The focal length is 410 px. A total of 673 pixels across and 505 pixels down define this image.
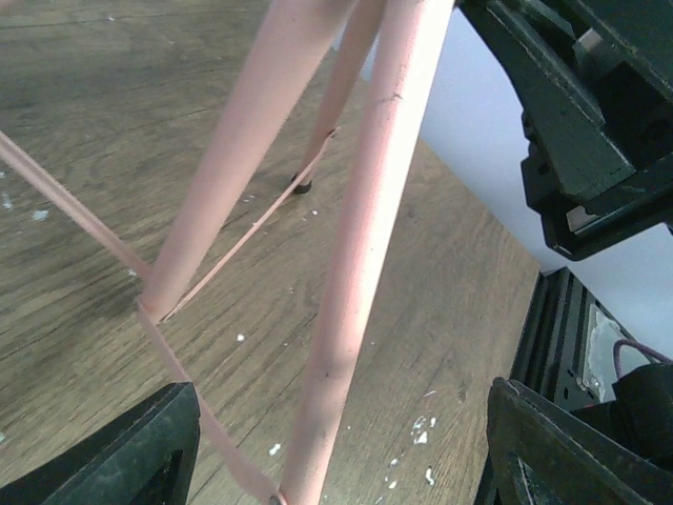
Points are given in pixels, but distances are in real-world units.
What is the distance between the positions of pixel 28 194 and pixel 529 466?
316 millimetres

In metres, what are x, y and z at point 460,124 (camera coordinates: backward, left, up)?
(-0.622, -0.181, 0.199)

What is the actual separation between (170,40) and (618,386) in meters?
0.549

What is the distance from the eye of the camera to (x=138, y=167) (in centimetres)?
32.2

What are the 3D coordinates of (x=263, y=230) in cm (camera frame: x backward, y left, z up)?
(-35.8, 6.7, 2.2)

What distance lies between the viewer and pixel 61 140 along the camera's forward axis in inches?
11.76

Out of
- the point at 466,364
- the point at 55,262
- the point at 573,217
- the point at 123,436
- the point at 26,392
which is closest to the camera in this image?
the point at 123,436

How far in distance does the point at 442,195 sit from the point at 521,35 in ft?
1.510

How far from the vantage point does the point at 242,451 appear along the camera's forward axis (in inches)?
10.05

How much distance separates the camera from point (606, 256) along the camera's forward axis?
0.615 meters

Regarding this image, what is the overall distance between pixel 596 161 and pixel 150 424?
0.130 meters

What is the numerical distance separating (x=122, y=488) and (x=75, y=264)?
0.241 m

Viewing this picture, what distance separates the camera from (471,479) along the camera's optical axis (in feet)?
1.116

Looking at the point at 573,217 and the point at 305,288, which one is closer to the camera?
the point at 573,217

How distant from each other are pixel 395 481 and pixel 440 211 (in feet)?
1.087

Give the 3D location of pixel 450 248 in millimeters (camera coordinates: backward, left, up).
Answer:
(-501, -133, 9)

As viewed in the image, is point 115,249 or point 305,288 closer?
point 115,249

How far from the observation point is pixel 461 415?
0.370m

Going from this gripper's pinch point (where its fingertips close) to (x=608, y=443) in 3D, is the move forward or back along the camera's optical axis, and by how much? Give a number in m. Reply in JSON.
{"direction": "back", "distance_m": 0.032}

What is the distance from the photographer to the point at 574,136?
0.381 feet

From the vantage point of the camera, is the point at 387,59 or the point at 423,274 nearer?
the point at 387,59

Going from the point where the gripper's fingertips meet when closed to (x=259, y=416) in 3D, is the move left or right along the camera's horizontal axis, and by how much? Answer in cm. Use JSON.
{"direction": "left", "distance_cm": 5.5}

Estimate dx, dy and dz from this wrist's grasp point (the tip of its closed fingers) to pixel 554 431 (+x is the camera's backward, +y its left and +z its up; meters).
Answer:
(0.028, -0.034, 0.006)

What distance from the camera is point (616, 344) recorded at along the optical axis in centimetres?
58.2

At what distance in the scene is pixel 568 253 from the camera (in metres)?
0.149

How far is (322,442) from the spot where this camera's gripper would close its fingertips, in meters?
0.019

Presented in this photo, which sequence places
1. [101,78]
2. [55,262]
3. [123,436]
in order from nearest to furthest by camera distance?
[123,436], [55,262], [101,78]
